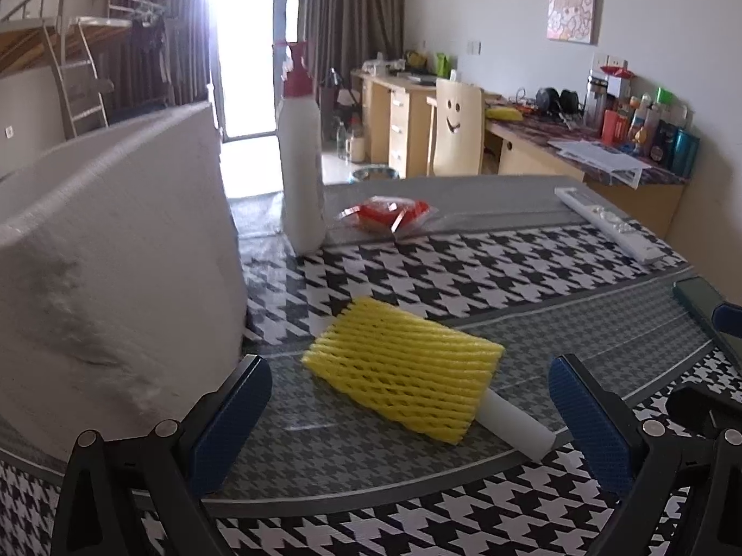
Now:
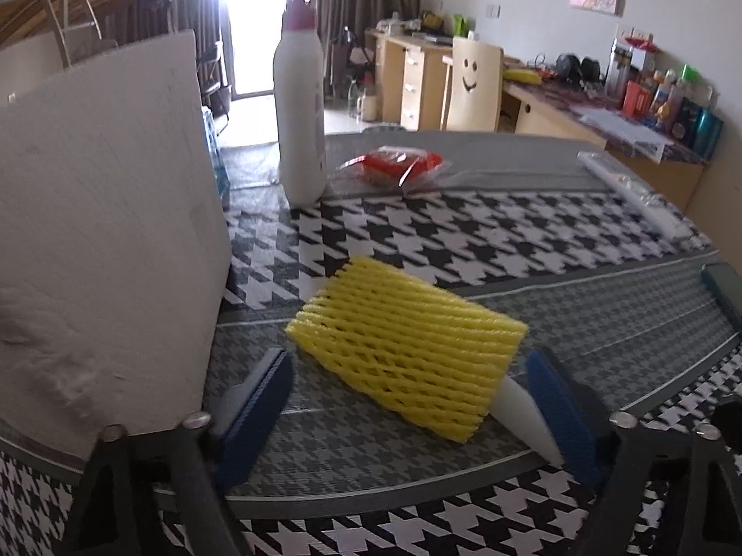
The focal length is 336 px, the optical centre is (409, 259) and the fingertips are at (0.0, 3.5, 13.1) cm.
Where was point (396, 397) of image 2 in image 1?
[398, 410]
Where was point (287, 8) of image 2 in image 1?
[287, 76]
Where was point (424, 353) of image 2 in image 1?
[419, 374]
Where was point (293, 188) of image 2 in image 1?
[297, 238]
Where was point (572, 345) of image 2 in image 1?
[547, 362]
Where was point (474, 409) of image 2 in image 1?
[462, 415]
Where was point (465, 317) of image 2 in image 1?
[451, 343]
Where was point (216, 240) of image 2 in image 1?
[237, 285]
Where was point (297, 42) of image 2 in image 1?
[298, 107]
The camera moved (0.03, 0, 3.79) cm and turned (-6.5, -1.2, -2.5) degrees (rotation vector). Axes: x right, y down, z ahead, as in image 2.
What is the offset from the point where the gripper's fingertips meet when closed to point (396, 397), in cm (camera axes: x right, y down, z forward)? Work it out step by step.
In image 1: (398, 410)
Lens distortion: too large to triangulate
Depth ≈ 14.4 cm
Right of the camera ≈ -0.6 cm
Down from the camera ≈ 6.3 cm
From the fingertips = (right, down, depth) - fingertips = (-0.6, 6.3, 14.4) - (0.0, 3.5, 13.1) = (-0.6, 2.8, 1.3) cm
Would closing now pinch that exact spot? no
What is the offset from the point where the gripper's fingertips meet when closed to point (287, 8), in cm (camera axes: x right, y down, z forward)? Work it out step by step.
In image 1: (287, 76)
Lens distortion: too large to triangulate
Depth ≈ 18.4 cm
Right of the camera ≈ -9.1 cm
Down from the camera ≈ -18.6 cm
From the fingertips = (right, down, depth) - fingertips = (-9.1, -18.6, 18.4) - (0.0, 3.5, 13.1) = (-9.1, -22.1, 5.3) cm
Would closing now pinch that exact spot? no
